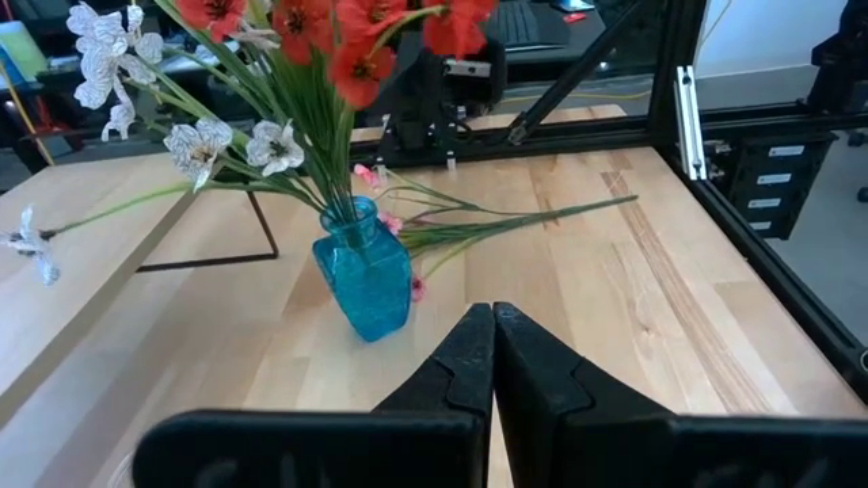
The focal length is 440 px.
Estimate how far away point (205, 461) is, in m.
0.037
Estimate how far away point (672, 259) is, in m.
0.454
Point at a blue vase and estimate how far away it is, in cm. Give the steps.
Location: (362, 258)
Endpoints: (329, 287), (403, 247)
Size in the image = sqrt((403 - 329)^2 + (287 - 247)^2) = 84 px
Real size: about 6.9 cm
Depth = focal length * real size / size in the image = 440 * 6.9 / 84 = 36.1 cm
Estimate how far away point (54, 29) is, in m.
1.990
